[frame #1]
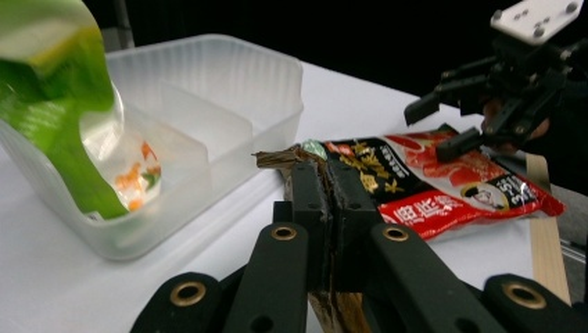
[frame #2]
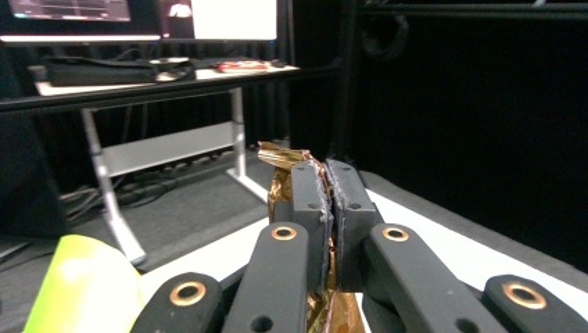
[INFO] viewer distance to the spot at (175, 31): 138.4 cm
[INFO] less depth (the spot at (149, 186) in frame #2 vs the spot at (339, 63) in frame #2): the spot at (339, 63) in frame #2
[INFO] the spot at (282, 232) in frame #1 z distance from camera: 7.3 cm
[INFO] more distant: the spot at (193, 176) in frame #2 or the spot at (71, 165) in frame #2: the spot at (193, 176) in frame #2
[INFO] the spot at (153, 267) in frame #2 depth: 128.9 cm
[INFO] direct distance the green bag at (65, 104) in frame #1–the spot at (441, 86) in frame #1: 33.7 cm
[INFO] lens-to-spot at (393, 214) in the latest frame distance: 50.7 cm
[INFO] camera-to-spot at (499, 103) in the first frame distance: 30.2 cm
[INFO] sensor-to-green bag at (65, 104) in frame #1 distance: 19.5 cm
